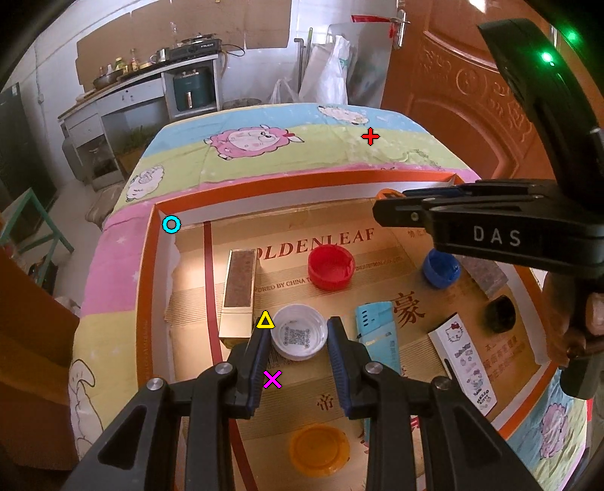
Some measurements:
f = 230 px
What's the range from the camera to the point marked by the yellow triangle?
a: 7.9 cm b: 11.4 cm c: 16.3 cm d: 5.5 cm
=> b
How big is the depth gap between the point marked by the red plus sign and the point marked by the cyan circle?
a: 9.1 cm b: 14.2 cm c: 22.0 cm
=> b
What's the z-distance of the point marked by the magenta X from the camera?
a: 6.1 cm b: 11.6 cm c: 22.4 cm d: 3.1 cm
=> b
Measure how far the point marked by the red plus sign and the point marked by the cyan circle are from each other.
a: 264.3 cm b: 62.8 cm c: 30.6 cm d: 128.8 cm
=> c
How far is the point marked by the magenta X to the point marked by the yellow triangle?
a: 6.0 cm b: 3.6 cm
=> b
